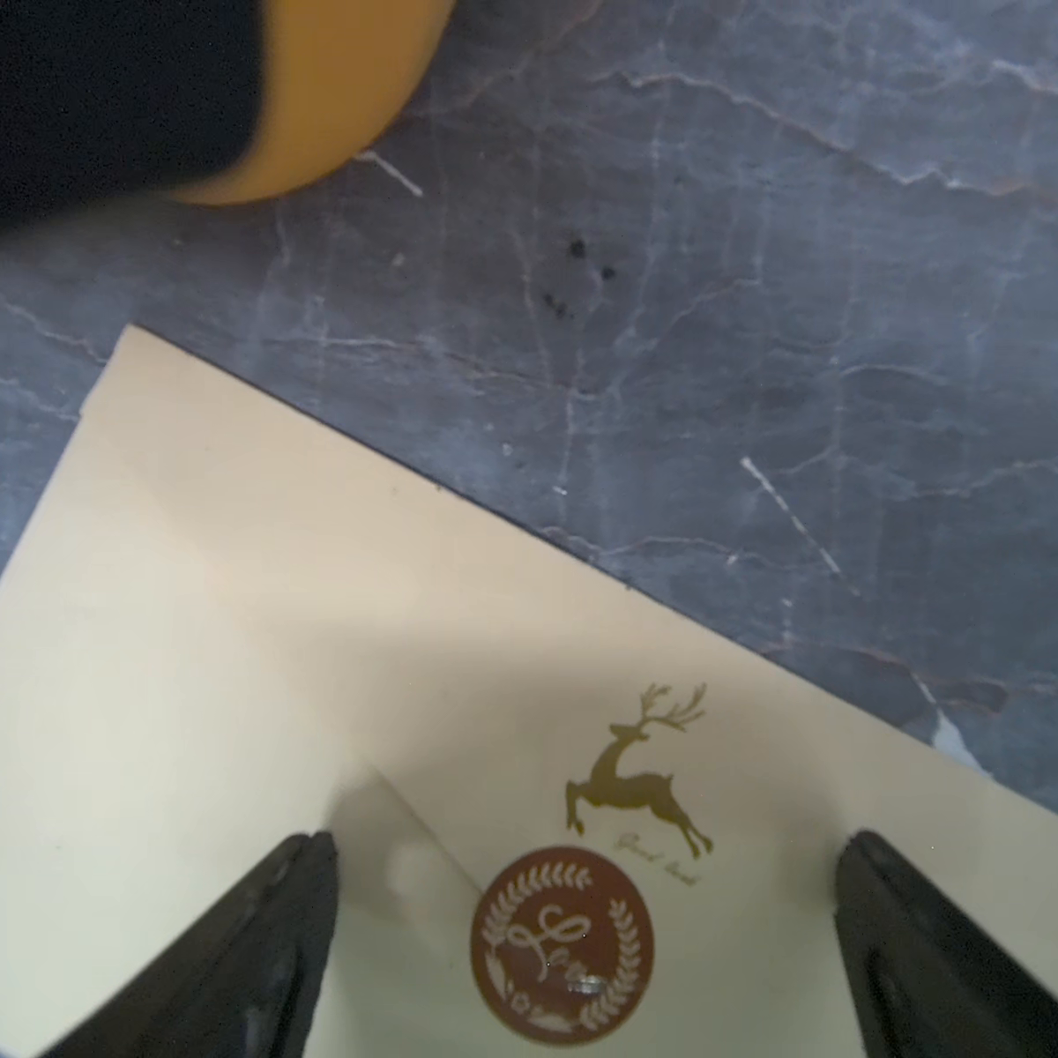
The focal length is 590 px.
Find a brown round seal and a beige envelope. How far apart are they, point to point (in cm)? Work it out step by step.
Brown round seal: at (561, 931), depth ≈ 9.8 cm
Beige envelope: at (273, 644), depth ≈ 10.0 cm
Offset across the image ≈ 6.5 cm
Depth offset = 10.0 − 9.8 = 0.2 cm
Total distance = √(offset across the image² + depth offset²) = √(6.5² + 0.2²) = 6.5 cm
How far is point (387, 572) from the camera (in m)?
0.10
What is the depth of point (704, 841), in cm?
9.8
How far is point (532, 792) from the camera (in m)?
0.10
